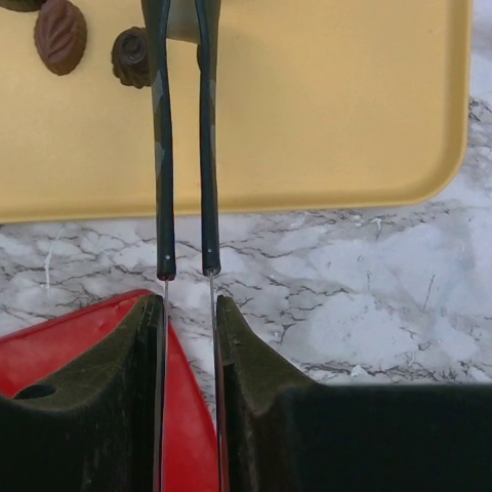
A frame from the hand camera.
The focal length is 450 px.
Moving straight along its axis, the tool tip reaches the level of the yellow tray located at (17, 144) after 0.116 m.
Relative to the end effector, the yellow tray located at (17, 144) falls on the left.
